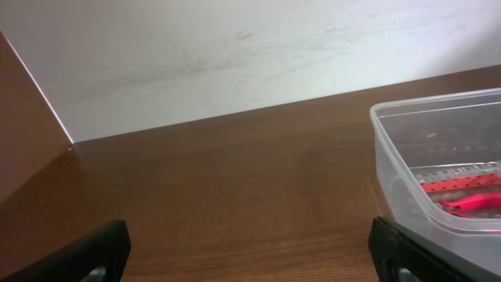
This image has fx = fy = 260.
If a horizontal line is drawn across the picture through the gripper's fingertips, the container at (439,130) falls above it.
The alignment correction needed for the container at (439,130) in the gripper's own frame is 23.1 centimetres to the right and 5.1 centimetres down.
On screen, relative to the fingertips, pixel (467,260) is lower.
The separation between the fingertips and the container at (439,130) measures 31.8 centimetres.
